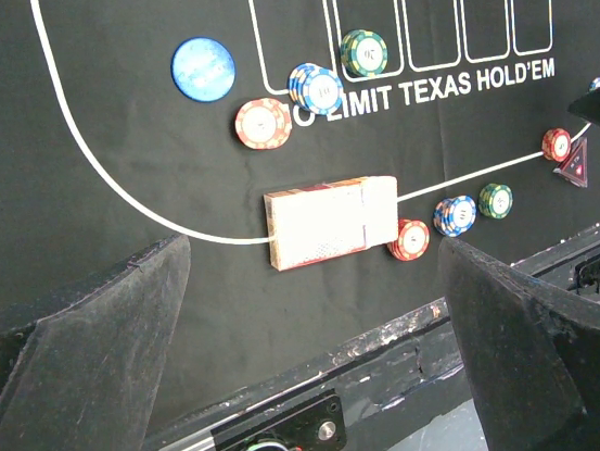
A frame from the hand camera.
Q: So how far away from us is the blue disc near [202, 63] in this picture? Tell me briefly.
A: From the lens, the blue disc near [202, 63] is about 0.330 meters away.
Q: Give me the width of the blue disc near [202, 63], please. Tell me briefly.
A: Measured across, the blue disc near [202, 63] comes to 0.048 meters.
